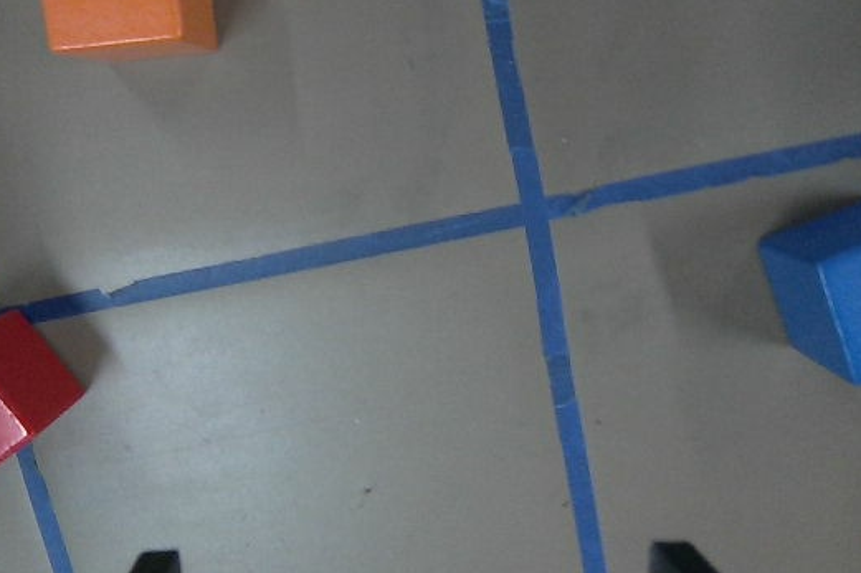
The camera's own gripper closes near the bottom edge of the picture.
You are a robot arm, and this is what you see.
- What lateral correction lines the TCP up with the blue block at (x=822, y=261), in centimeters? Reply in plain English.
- Probably 15.0 cm right.
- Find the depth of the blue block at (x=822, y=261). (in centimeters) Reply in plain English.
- About 26.5 cm from the camera.
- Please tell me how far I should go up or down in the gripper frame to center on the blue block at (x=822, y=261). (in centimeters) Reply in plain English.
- You need 5.4 cm up.
